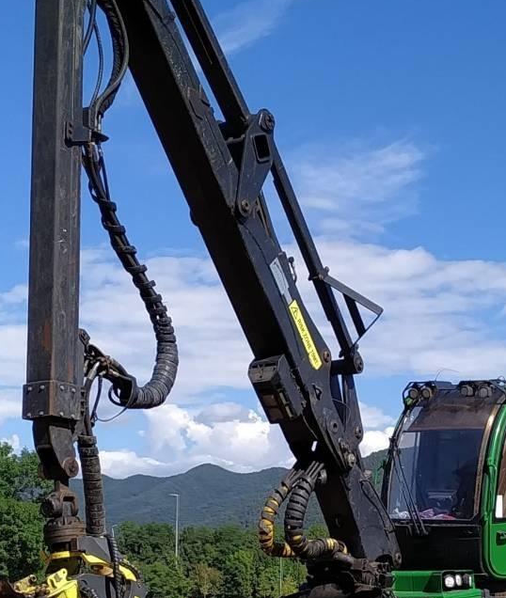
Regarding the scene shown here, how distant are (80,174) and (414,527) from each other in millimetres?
4744

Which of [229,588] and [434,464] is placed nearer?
[434,464]

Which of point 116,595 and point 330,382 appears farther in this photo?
point 330,382

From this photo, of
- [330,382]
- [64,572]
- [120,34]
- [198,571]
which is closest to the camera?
[64,572]

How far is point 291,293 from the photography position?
8796 millimetres

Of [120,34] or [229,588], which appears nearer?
[120,34]

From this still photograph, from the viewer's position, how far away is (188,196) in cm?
833

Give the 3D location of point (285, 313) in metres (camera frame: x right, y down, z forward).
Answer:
(0.24, 0.11, 8.64)

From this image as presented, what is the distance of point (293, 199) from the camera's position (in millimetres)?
8986

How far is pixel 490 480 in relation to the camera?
979 centimetres

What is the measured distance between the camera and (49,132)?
668 centimetres

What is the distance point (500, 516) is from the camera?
9.86 metres

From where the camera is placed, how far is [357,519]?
29.6ft

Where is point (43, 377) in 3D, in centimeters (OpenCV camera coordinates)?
(-110, 41, 626)

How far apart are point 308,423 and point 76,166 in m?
2.96

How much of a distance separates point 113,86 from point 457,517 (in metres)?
4.77

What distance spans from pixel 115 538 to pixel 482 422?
4.39 metres

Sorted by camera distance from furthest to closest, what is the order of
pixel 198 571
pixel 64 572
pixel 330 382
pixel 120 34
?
1. pixel 198 571
2. pixel 330 382
3. pixel 120 34
4. pixel 64 572

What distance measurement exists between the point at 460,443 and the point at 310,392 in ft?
6.54

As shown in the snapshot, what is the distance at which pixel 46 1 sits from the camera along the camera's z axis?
6.92 meters

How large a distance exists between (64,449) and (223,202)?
8.54 ft

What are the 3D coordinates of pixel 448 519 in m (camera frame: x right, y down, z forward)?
(1.64, 1.86, 9.87)

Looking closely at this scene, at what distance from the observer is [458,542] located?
9.78 metres
